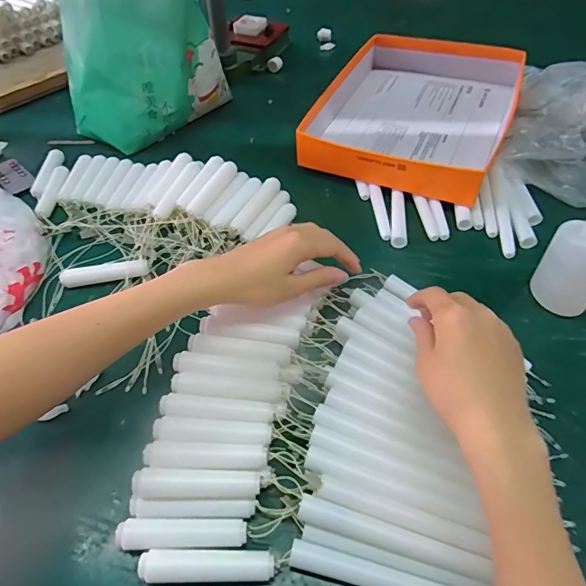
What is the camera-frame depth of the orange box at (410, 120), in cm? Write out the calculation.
Opposite edges: (323, 91), (505, 134)
True span parallel to the image plane ≈ 25.9 cm
Span in pixels = sqrt((505 - 323)^2 + (134 - 91)^2) = 187 px
Focal length ≈ 460 px
Depth = focal length * true span / span in pixels = 460 * 25.9 / 187 = 63.7 cm
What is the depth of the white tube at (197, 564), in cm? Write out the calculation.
Opposite edges: (137, 566), (274, 566)
True span parallel to the image plane ≈ 9.4 cm
Span in pixels = 274 - 137 = 137 px
Depth = focal length * true span / span in pixels = 460 * 9.4 / 137 = 31.6 cm
